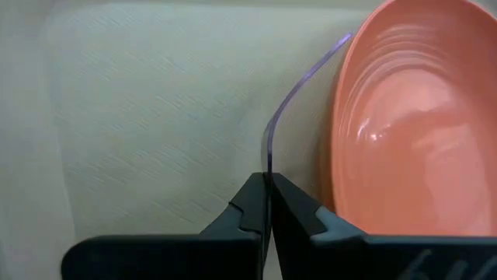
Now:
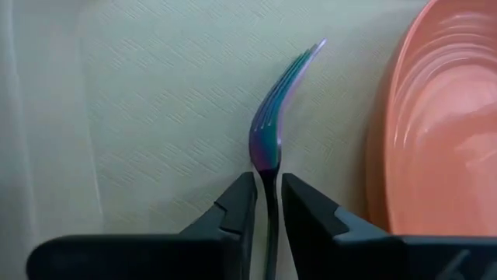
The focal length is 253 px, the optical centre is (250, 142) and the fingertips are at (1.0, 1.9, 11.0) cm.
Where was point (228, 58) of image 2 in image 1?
[192, 67]
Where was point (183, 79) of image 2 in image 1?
[148, 87]
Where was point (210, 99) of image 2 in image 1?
[175, 105]
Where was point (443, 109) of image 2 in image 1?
[391, 109]
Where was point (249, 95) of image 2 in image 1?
[214, 101]
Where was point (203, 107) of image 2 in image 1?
[169, 114]
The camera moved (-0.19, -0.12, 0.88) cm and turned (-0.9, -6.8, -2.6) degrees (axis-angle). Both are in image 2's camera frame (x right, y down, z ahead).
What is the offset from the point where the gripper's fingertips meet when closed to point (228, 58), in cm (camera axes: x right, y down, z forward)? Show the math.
Same point in image 1: (192, 67)
Lens distortion: small
Corrected for the turn = (192, 67) rotated by (0.9, 6.8, 2.6) degrees = (226, 62)
Shift in y = 62 − 58 = 4 px, too small to triangulate
Depth by eye ≈ 11.9 cm
Right of the camera = (x − centre x) × depth ÷ focal length = (228 − 250) × 11.9 ÷ 253 = -1.0 cm
Down from the camera = (y − centre y) × depth ÷ focal length = (58 − 142) × 11.9 ÷ 253 = -4.0 cm
Offset = (right, down, depth) − fingertips = (-1.0, -4.0, 11.9) − (1.0, 1.9, 11.0) = (-2.0, -5.9, 0.9) cm
If I closed now, would that point be between the fingertips? no
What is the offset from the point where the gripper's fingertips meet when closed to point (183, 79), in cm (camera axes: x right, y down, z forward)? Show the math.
Same point in image 1: (148, 87)
Lens distortion: small
Corrected for the turn = (148, 87) rotated by (0.9, 6.8, 2.6) degrees = (184, 81)
Shift in y = 81 − 79 = 2 px, too small to triangulate
Depth by eye ≈ 11.0 cm
Right of the camera = (x − centre x) × depth ÷ focal length = (183 − 250) × 11.0 ÷ 253 = -2.9 cm
Down from the camera = (y − centre y) × depth ÷ focal length = (79 − 142) × 11.0 ÷ 253 = -2.7 cm
Offset = (right, down, depth) − fingertips = (-2.9, -2.7, 11.0) − (1.0, 1.9, 11.0) = (-3.9, -4.6, 0.0) cm
If I closed now, would that point be between the fingertips? no
